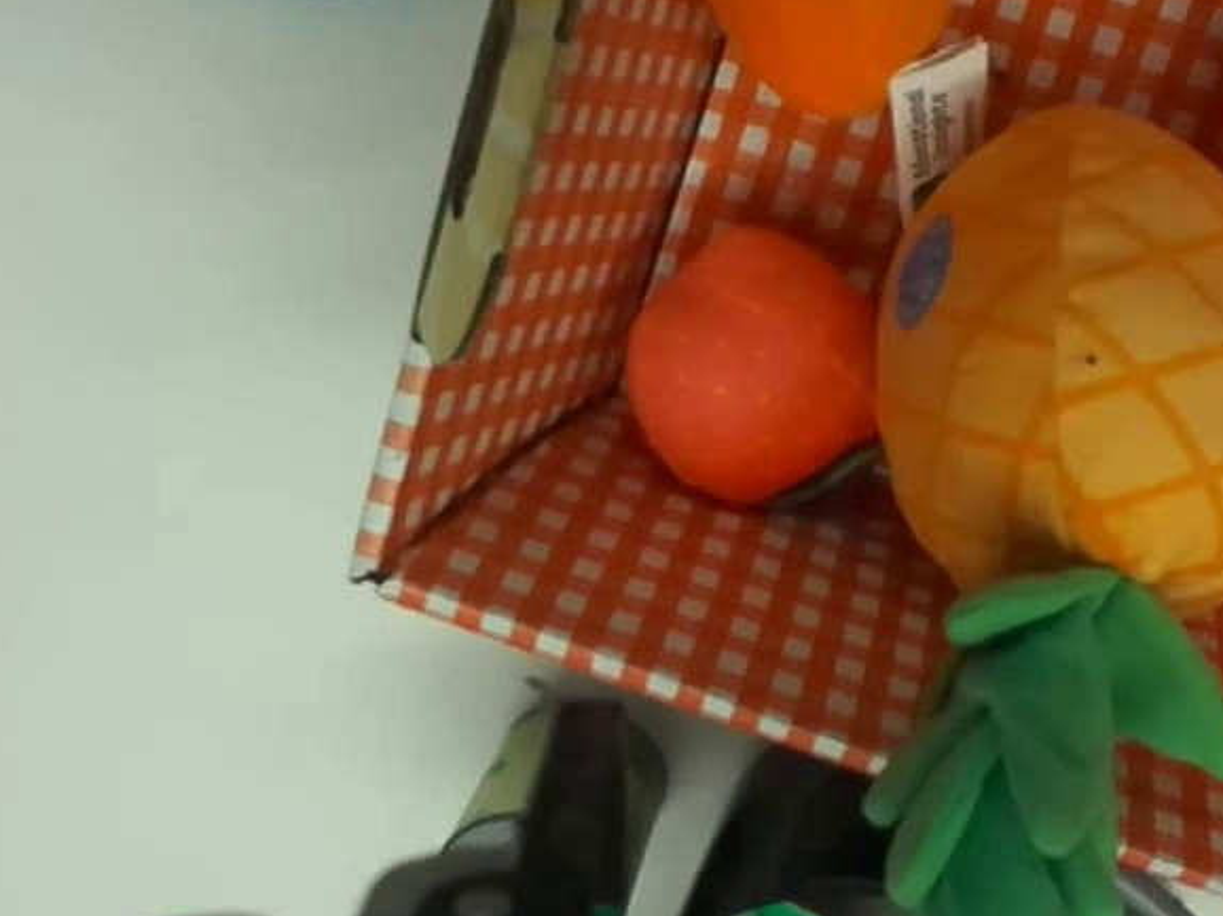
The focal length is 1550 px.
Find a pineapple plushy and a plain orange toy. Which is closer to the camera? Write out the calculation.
Pineapple plushy: at (1111, 388), depth ≈ 25.0 cm
Plain orange toy: at (754, 331), depth ≈ 30.3 cm
Depths: 25.0 < 30.3
Answer: pineapple plushy
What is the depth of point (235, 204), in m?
0.356
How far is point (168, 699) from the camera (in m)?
0.399
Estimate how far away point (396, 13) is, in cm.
33.9
